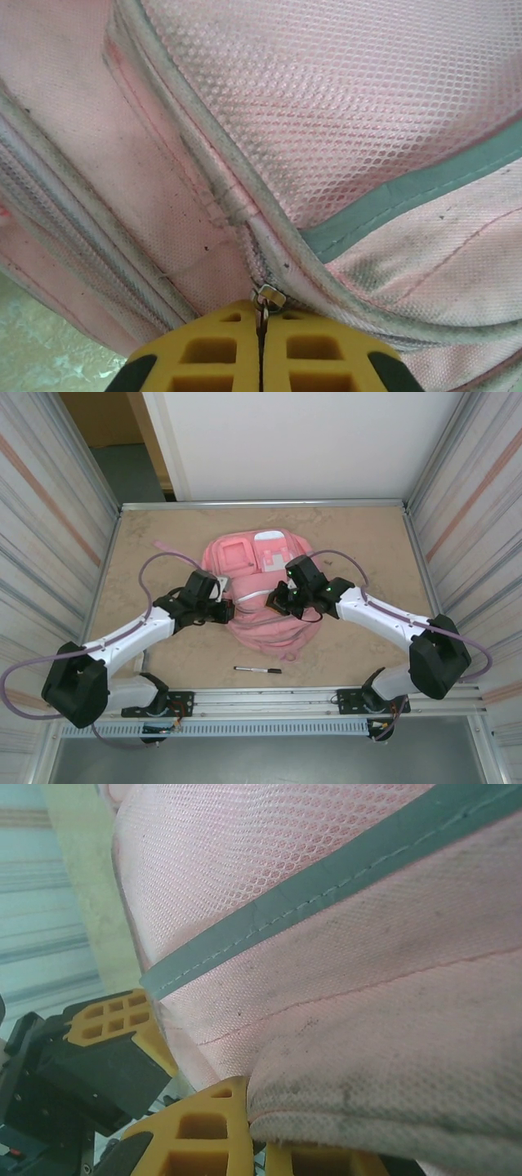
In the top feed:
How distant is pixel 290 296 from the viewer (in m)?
0.08

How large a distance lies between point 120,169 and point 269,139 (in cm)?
4.4

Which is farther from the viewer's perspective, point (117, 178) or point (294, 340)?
point (117, 178)

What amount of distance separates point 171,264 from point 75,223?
0.03 metres

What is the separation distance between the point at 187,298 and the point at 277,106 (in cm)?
6.1

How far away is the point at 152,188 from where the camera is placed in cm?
9.3

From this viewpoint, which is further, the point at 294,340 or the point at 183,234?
the point at 183,234

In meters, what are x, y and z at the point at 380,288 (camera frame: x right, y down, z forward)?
(0.031, 0.025, 0.087)

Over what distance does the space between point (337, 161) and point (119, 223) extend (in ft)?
0.21

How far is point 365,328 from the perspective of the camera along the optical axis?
0.08 metres

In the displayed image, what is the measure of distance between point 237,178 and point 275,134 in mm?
15

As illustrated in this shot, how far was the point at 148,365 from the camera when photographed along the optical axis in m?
0.06

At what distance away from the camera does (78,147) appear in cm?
9.1

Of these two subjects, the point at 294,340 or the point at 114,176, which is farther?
the point at 114,176

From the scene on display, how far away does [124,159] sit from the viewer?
9.2cm

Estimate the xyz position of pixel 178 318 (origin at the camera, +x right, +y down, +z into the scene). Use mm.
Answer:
(-24, 36, 96)

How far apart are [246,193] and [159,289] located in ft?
0.14

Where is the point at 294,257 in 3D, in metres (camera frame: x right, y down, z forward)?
(0.008, 0.015, 0.080)

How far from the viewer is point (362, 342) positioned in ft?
0.22

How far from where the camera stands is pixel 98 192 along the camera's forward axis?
0.09 meters

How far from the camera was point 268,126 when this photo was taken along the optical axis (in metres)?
0.08
